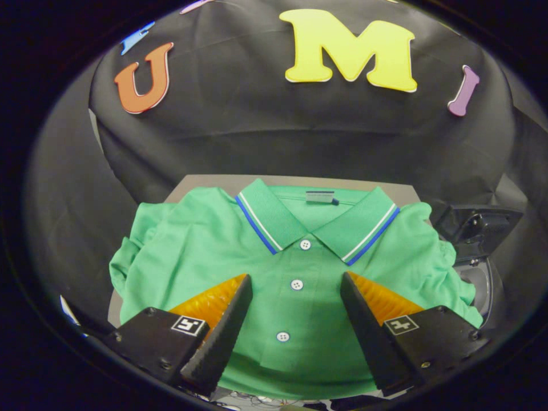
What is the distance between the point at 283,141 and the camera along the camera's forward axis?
1.694 ft

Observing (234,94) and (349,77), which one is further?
(234,94)

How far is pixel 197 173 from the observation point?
0.646 metres

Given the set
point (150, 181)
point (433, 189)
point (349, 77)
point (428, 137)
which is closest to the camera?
point (349, 77)

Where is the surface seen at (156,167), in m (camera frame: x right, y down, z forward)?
(-0.490, -0.176, 0.626)

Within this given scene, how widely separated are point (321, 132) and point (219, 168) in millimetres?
367

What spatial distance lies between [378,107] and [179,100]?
58.3cm

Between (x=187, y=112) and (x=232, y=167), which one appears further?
(x=232, y=167)

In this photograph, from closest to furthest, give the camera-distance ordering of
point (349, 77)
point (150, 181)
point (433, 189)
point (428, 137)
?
point (349, 77) < point (428, 137) < point (433, 189) < point (150, 181)

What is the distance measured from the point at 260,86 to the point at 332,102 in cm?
19.8

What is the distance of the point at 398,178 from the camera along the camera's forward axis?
1.785 ft

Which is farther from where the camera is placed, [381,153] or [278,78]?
[381,153]

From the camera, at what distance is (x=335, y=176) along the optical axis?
1.927 ft

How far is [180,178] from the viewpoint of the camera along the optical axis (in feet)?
2.212

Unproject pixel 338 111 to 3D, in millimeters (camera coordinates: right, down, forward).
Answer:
(164, -296, 412)

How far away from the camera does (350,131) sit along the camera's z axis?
0.453 meters

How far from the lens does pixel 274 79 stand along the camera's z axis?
36.2cm

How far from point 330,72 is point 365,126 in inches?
8.24

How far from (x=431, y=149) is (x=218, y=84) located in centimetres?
71.5

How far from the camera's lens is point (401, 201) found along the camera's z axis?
0.644ft

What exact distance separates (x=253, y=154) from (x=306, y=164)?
0.173 meters

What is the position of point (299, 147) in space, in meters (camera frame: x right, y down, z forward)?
(0.072, -0.200, 0.524)

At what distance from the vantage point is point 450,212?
515 millimetres
